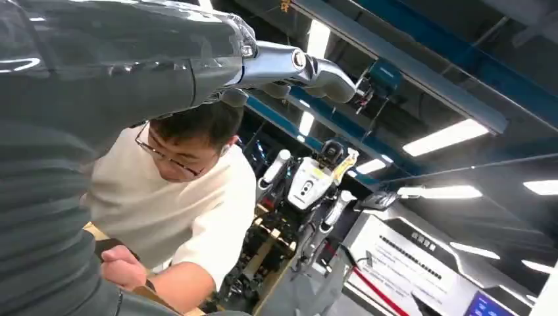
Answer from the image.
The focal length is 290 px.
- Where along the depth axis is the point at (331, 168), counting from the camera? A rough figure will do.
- Approximately 89 inches.
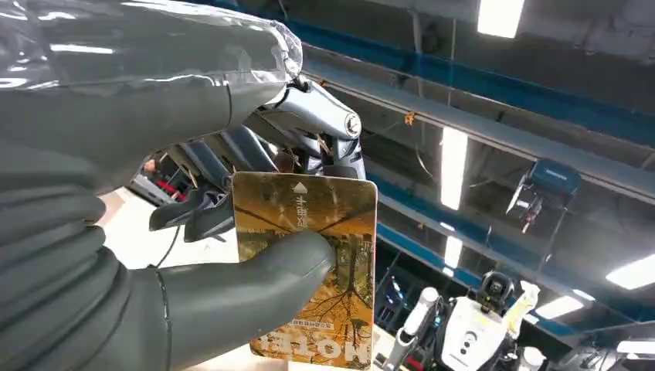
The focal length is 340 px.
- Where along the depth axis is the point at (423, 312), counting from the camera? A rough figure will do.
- Approximately 76 inches.
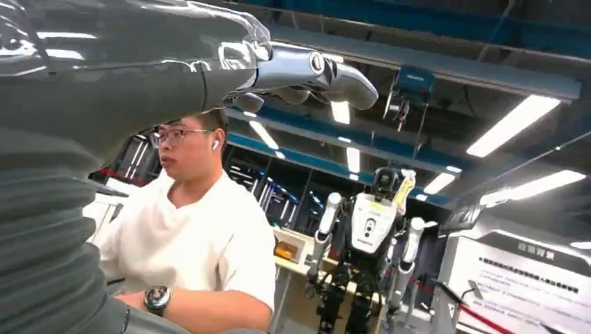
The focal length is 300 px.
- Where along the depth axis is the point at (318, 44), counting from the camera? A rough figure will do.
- Approximately 97 inches.
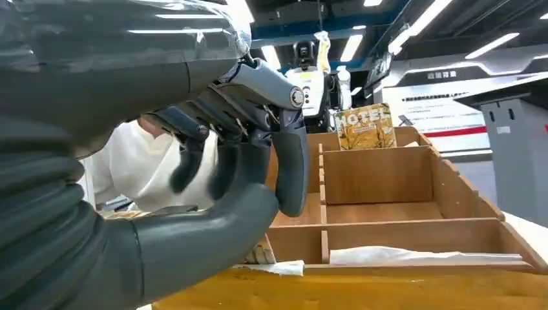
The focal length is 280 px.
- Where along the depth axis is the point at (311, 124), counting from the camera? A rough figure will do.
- Approximately 85 inches.
